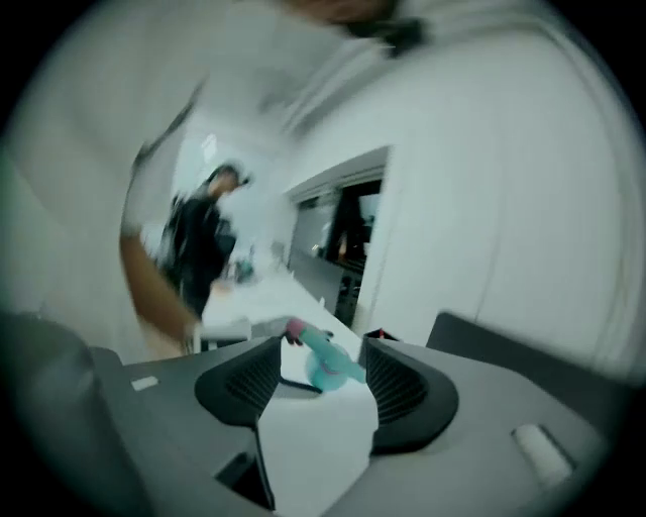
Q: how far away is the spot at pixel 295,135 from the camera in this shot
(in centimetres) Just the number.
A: 212.1
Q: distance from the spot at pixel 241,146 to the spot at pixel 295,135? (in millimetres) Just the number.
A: 902
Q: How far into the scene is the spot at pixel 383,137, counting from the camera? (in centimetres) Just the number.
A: 77.0
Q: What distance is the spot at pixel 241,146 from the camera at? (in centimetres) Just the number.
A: 179.8
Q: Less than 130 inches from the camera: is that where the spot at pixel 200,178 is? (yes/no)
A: yes
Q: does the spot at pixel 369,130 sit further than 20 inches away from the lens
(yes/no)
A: yes
